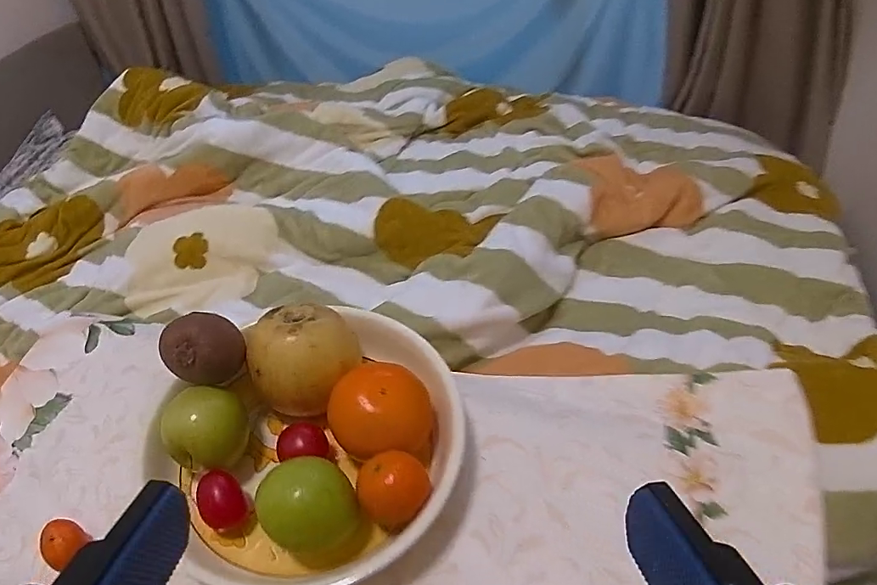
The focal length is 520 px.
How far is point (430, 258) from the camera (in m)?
0.66
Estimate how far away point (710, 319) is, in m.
0.57
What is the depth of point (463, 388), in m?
0.36
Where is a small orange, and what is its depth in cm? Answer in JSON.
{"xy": [391, 482], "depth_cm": 24.8}
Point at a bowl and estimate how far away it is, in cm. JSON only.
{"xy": [386, 340], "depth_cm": 34.2}
